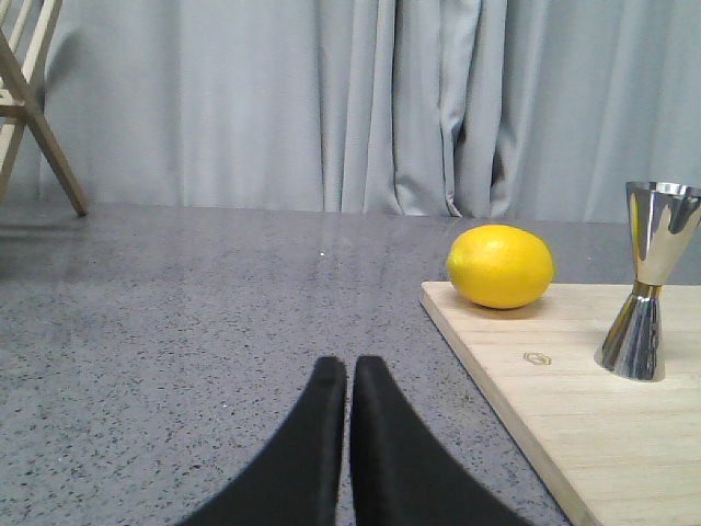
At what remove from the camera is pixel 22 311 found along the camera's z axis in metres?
0.40

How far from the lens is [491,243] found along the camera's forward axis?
389mm

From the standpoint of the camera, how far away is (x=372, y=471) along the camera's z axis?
0.08 meters

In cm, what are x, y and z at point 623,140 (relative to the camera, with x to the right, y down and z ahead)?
(40.7, -14.9, 81.3)

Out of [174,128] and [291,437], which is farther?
[174,128]

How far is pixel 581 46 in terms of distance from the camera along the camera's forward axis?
790 mm

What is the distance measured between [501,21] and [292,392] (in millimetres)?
599

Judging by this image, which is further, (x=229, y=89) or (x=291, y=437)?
(x=229, y=89)

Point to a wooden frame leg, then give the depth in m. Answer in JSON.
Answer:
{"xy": [34, 104], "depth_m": 0.501}

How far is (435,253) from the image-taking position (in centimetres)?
62.0

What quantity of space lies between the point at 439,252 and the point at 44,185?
1.710 feet

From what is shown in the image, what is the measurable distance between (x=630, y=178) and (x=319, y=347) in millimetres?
668

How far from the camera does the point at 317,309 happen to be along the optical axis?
444 millimetres

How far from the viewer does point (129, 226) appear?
0.64 metres

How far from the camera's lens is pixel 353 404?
10.5 centimetres

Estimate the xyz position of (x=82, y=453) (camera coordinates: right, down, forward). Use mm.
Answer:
(-129, 102, 262)

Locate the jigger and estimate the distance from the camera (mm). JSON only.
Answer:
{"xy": [647, 282], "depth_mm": 326}

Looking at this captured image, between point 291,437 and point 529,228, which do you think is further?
point 529,228

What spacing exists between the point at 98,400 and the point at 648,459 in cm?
28.6
